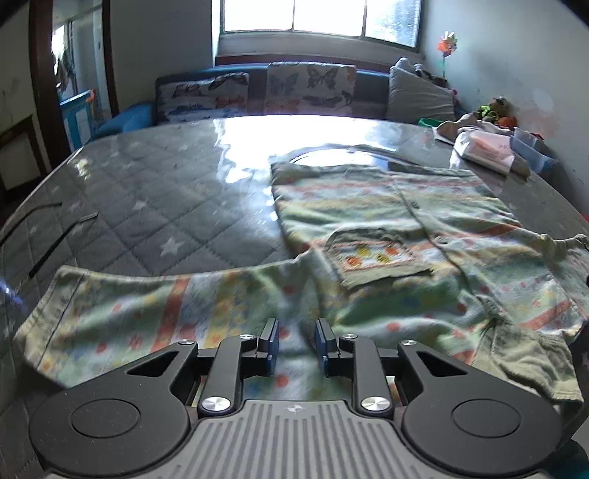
### Give me the direct distance from point column 348, row 131 to point column 112, row 362. (Unit: centimetres) Answer in JSON.
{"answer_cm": 54}

### Give me the direct distance from point column 323, row 269 to point column 315, row 250. (Unit: centimetres) Answer in JSON.
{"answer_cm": 2}

### Give me the direct distance from point column 151, row 261 to point column 399, row 175. (Unit: centimetres) Answer in JSON.
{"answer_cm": 34}

### What's the depth of point column 151, row 261 in this frame? (Unit: centimetres) Answer in JSON.
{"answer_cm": 22}

